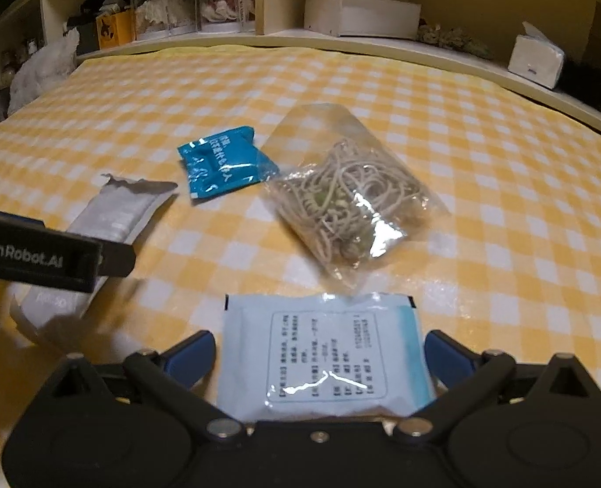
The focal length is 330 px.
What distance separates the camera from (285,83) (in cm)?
34.9

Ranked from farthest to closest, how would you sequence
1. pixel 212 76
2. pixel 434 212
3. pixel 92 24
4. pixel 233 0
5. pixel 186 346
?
pixel 92 24, pixel 233 0, pixel 212 76, pixel 434 212, pixel 186 346

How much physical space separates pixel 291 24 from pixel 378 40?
6.87 inches

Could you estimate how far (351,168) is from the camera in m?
0.19

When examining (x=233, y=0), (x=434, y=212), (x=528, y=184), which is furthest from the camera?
(x=233, y=0)

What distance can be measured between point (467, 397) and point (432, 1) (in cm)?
70.5

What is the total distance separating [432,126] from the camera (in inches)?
11.36

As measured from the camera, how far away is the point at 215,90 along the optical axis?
348mm

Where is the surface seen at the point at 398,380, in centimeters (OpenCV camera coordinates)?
(3.8, 5.4, 11.8)

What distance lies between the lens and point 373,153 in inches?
7.82

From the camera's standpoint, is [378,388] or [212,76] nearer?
[378,388]

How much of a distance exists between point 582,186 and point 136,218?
39.5 cm

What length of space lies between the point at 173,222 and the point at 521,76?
568mm

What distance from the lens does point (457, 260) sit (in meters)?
0.18

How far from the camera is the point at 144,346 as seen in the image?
153 mm

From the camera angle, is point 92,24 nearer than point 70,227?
No

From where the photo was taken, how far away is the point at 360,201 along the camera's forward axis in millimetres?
175

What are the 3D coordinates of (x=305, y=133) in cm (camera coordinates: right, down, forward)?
(0.3, -9.7, 27.5)

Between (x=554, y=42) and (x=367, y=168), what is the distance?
0.68m

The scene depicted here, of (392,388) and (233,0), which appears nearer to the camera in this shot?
(392,388)

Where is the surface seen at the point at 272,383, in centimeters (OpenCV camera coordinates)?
(-1.2, 5.6, 12.2)

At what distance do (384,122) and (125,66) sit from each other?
1.542 feet

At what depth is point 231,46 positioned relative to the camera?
18.82 inches
